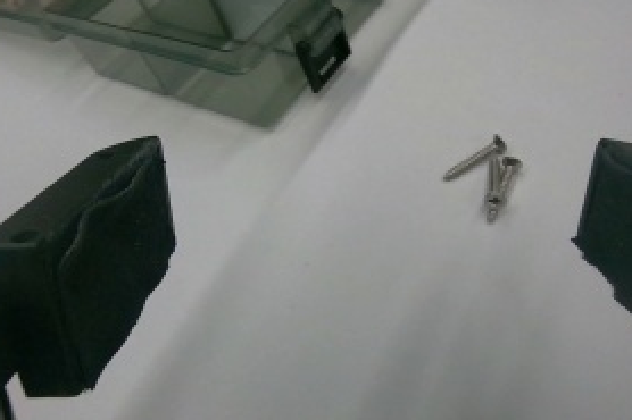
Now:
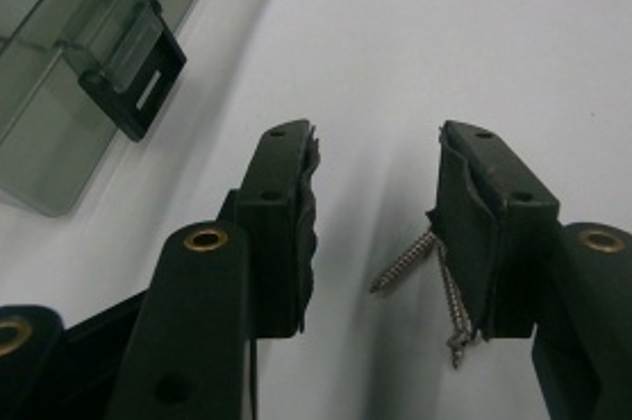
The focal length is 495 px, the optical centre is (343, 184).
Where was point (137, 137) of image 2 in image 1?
[317, 89]
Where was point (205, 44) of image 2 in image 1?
[363, 49]
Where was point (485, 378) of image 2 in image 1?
[508, 231]
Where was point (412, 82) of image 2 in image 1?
[493, 73]
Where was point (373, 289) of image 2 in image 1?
[445, 178]
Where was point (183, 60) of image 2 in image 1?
[349, 51]
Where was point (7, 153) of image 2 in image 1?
[256, 74]
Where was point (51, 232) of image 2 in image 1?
[260, 138]
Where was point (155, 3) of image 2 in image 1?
[340, 13]
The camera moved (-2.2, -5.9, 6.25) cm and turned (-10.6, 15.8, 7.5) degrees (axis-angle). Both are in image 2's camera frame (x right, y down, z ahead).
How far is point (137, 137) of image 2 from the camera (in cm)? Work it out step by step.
Same point in image 1: (317, 89)
Lens distortion: small
Without the rotation = (317, 89) rotated by (10.6, -15.8, -7.5) degrees = (148, -6)
Shift in y = -6 - 137 = -143 px
Pixels from centre = -6 - 184 = -190 px
Depth = (focal length * move down - pixels from centre * move ahead) / shift = (495 * (-5.9) - (-190) * 6.25) / (-143) = (-2920.5 - (-1187.5)) / (-143) = -1733 / (-143) = 12.1 cm
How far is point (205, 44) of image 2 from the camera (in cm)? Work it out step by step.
Same point in image 1: (363, 49)
Lens distortion: small
Without the rotation = (363, 49) rotated by (10.6, -15.8, -7.5) degrees = (194, -55)
Shift in y = -55 - 44 = -99 px
Pixels from centre = -55 - 184 = -239 px
Depth = (focal length * move down - pixels from centre * move ahead) / shift = (495 * (-5.9) - (-239) * 6.25) / (-99) = (-2920.5 - (-1493.75)) / (-99) = -1426.75 / (-99) = 14.4 cm
